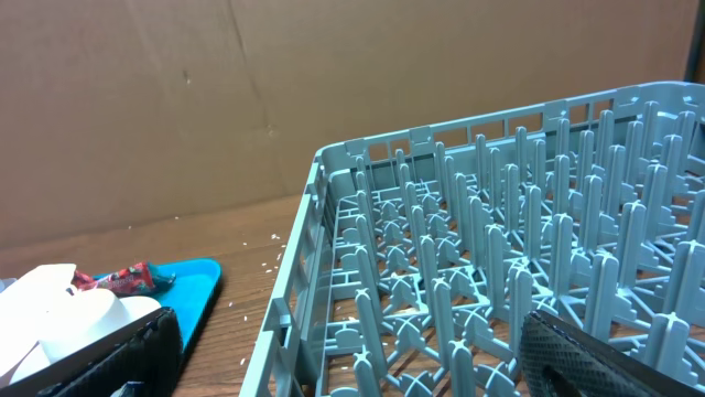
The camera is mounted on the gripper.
Query: Are the camera and the spot at (609, 358) separated by more than 1 in? Write 1 for yes and 0 for no.
Result: 1
Query: I'm trying to tell which is farther from the camera, the spot at (321, 367) or the spot at (607, 171). Use a full sentence.
Result: Out of the spot at (321, 367) and the spot at (607, 171), the one further from the camera is the spot at (607, 171).
Query: what is distance of the spot at (286, 189) to the camera
Give it in inches. Use a full sentence.
Result: The distance from the camera to the spot at (286, 189) is 25.2 in.
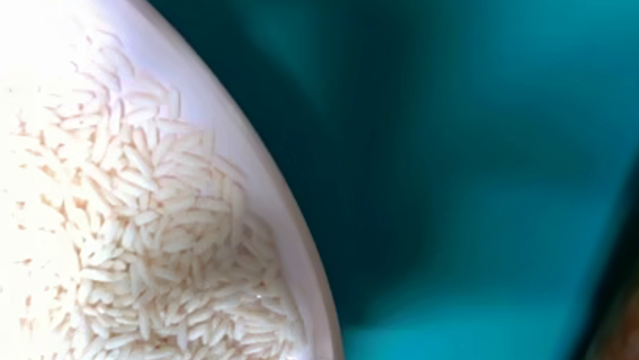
Query: Are the camera and the spot at (39, 136) separated by more than 6.3 in? Write 1 for yes and 0 for no.
Result: 0
Query: what is distance of the spot at (353, 77) to the camera
Give it in inches. Use a full sentence.
Result: The distance from the camera to the spot at (353, 77) is 3.5 in.
